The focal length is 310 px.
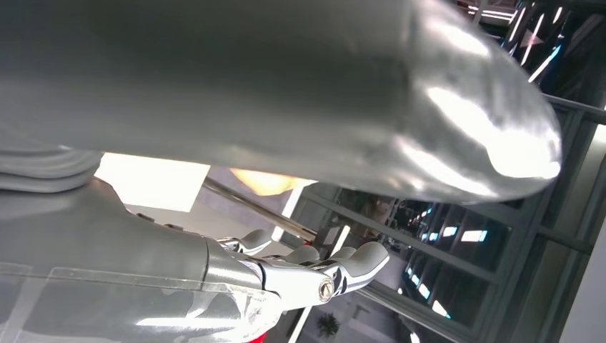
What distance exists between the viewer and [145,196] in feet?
1.82

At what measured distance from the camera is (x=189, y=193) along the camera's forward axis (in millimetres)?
640
